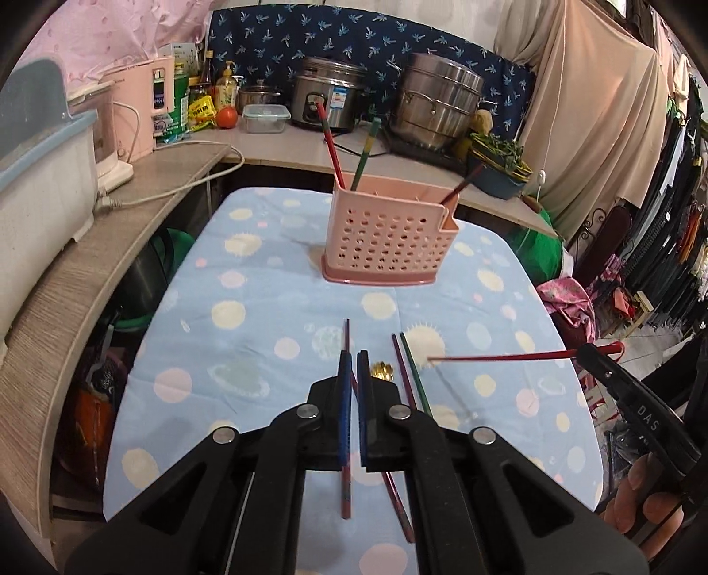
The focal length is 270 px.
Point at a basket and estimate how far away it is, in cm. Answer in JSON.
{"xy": [389, 234], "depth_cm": 34.6}
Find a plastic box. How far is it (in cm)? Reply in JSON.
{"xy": [264, 118], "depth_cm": 66.4}
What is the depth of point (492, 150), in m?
0.677
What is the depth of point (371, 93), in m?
0.951
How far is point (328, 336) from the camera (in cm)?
32.9
